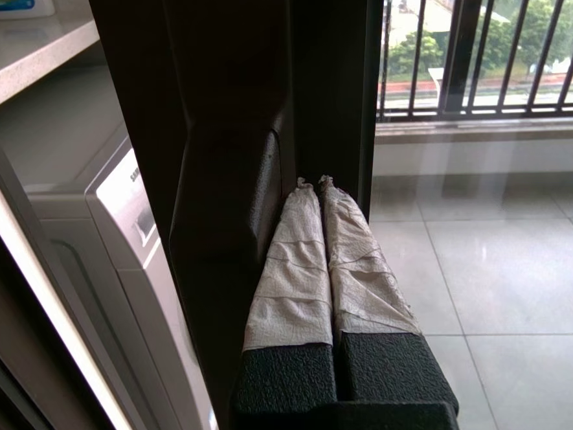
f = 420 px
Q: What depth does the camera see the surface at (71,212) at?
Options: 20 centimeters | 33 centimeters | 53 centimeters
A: 53 centimeters
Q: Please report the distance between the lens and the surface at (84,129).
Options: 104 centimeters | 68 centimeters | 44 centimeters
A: 68 centimeters
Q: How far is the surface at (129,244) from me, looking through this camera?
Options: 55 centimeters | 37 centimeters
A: 55 centimeters
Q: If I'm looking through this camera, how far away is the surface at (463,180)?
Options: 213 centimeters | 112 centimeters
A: 213 centimeters
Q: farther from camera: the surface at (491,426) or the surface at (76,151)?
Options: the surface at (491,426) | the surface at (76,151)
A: the surface at (491,426)
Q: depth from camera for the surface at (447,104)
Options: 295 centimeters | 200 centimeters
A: 200 centimeters
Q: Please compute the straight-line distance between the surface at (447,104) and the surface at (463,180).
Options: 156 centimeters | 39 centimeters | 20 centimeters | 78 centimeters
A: 39 centimeters
